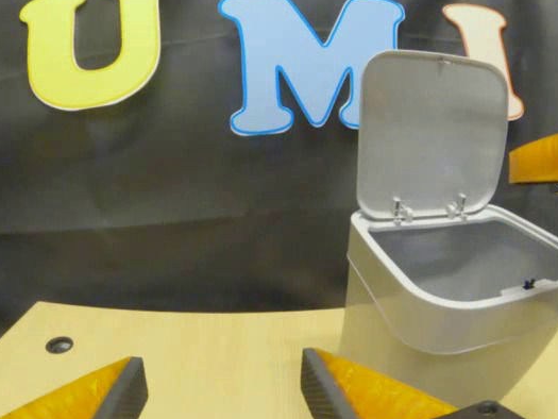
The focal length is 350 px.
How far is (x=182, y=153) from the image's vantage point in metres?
0.89

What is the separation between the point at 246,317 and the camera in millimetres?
988

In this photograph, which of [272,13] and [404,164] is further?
[272,13]

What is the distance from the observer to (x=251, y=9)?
790 millimetres

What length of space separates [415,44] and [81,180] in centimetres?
109.8

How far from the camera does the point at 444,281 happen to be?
0.60 meters

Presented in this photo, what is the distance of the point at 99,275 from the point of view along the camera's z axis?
97.3 centimetres

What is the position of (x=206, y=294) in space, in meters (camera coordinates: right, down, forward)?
(-0.222, 0.306, 1.033)

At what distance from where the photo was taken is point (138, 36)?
2.525ft

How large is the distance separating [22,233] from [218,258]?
65.9 cm

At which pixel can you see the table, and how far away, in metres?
[215,369], 0.733 metres

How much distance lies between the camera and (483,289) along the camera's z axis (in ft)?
1.85

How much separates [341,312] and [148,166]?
0.76m

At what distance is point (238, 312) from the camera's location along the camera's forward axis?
3.496ft

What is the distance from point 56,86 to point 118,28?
0.861ft

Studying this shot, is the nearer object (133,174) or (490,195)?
(490,195)

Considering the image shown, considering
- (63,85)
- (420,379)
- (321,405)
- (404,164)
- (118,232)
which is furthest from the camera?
(118,232)

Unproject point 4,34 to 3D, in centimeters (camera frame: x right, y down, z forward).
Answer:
(-81.4, -63.6, 66.6)
